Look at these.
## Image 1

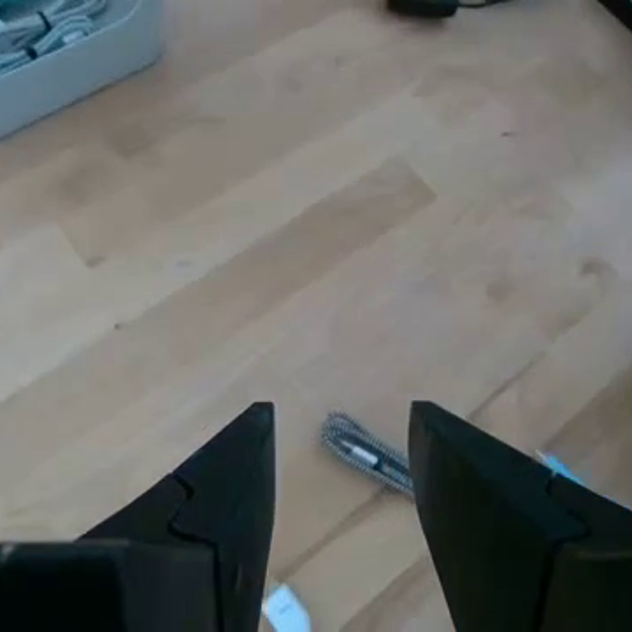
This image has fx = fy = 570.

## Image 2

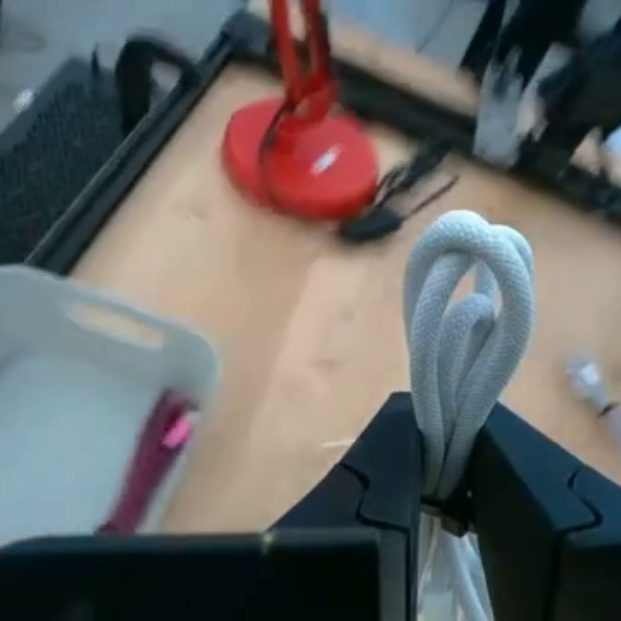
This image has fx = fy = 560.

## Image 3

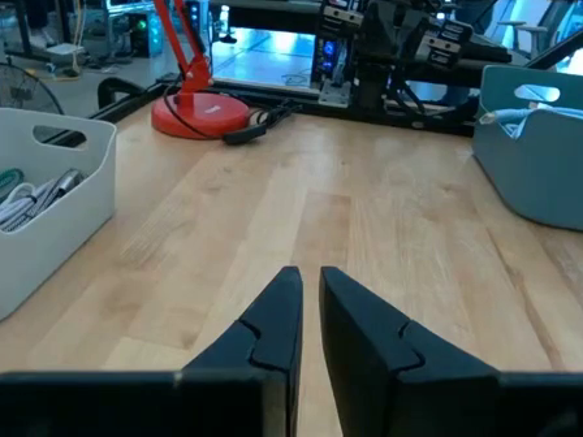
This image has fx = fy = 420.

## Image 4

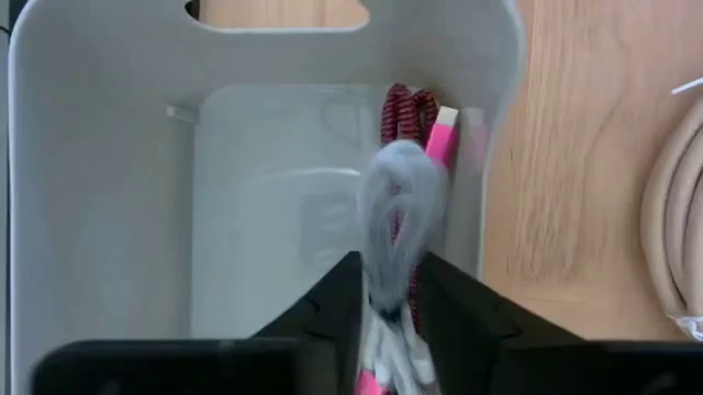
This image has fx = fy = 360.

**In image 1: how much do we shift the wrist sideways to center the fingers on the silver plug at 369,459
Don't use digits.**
forty-one millimetres right

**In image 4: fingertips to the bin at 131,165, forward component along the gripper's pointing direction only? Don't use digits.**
thirty-nine millimetres

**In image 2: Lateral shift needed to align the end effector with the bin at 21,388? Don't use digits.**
two hundred thirty-four millimetres left

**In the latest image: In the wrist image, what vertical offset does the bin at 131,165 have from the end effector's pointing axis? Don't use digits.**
twenty-one millimetres up

